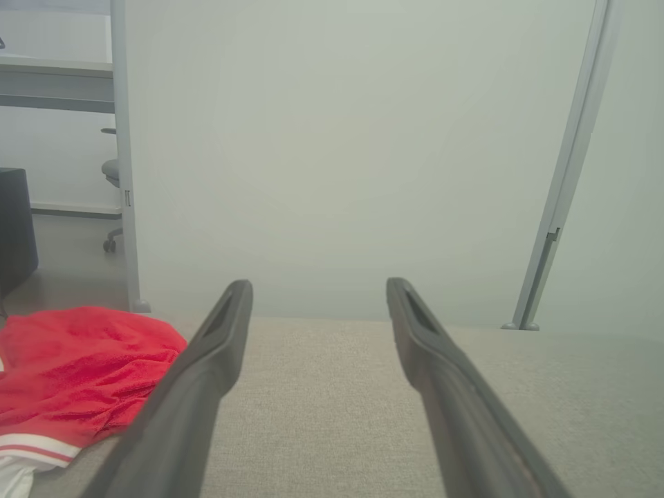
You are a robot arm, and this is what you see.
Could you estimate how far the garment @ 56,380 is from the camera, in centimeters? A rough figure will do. 28 centimeters
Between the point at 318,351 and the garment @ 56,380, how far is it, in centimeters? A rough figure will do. 27 centimeters
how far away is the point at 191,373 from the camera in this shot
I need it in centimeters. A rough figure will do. 7 centimeters
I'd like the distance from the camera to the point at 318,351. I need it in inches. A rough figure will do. 17 inches
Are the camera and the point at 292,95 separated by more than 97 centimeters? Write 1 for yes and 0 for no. 0
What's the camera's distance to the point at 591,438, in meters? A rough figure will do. 0.32 meters
